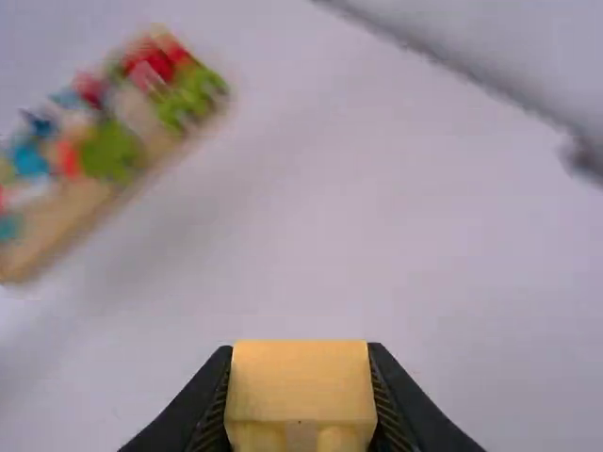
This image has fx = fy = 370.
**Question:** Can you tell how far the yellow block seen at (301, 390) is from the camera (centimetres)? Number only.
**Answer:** 8.0

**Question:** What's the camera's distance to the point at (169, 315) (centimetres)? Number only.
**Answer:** 35.5

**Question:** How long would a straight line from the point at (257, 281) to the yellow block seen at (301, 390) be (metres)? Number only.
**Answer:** 0.264

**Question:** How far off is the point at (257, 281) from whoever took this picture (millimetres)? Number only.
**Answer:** 340

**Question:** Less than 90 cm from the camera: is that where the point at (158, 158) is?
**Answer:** yes

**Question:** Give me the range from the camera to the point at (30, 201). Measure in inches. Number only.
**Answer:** 19.3

